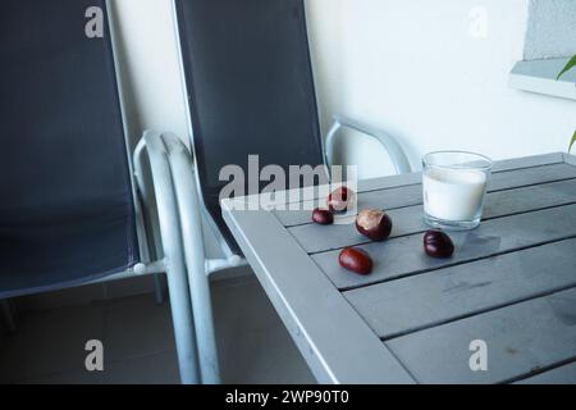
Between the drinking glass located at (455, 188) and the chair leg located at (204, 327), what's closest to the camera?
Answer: The drinking glass
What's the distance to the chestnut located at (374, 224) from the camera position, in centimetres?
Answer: 75.0 cm
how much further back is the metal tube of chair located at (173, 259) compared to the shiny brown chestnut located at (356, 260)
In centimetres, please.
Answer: 46.8 cm
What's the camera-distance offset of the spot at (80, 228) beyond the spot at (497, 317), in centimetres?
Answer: 70.1 cm
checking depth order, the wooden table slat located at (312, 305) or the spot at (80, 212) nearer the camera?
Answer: The wooden table slat located at (312, 305)
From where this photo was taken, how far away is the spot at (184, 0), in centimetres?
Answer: 145.0 cm
